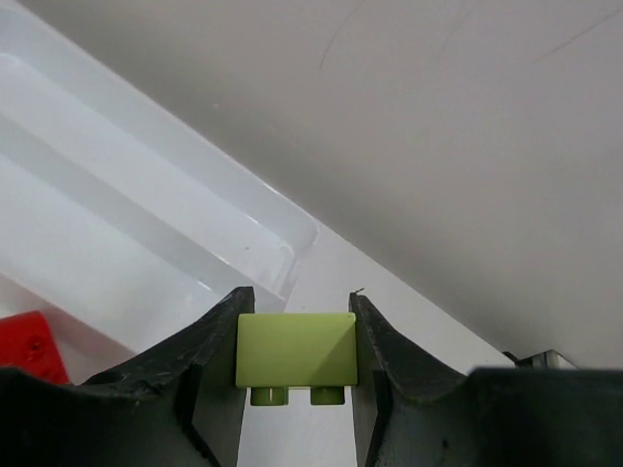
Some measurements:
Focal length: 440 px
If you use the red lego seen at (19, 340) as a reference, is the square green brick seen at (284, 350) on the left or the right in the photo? right
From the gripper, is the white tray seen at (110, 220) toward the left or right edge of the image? left
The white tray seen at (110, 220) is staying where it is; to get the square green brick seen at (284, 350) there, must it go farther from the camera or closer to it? farther
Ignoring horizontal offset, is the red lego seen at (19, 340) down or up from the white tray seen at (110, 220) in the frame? down
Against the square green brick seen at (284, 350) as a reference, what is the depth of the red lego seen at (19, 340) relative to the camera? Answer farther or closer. farther
